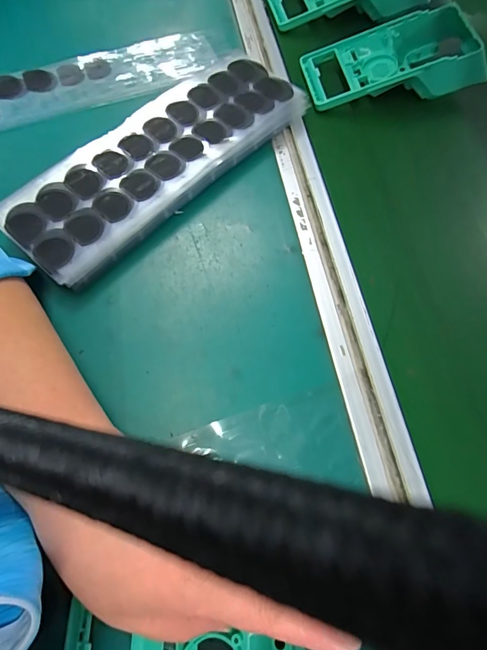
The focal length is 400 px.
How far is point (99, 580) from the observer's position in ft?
0.588

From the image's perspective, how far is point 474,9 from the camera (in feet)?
1.724

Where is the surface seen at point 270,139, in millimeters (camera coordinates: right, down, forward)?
(26, -180, 381)

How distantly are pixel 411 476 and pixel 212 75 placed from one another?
1.288 ft

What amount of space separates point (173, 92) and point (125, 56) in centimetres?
10.7

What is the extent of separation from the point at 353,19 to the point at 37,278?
47.7 cm

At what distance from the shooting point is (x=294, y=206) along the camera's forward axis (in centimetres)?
35.4

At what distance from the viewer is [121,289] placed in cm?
31.8

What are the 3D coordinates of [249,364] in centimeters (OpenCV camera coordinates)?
(0.5, 2.9, 29.3)

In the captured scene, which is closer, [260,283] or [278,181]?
[260,283]

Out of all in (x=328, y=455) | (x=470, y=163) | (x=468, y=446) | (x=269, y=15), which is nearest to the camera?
(x=328, y=455)

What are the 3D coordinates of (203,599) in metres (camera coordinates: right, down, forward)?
(-0.017, 0.116, 0.171)

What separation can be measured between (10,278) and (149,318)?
93 millimetres

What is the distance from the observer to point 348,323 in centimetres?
30.8

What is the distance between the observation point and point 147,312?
0.307 m

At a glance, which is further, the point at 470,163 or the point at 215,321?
the point at 470,163

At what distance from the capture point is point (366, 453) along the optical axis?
26.7 cm

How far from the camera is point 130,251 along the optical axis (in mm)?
325

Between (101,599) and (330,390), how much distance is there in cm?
17.7

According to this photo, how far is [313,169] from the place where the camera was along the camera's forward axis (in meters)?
0.372

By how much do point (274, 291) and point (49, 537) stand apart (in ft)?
0.694

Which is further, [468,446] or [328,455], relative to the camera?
[468,446]

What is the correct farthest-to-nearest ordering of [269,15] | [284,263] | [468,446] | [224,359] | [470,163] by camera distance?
[468,446], [470,163], [269,15], [284,263], [224,359]
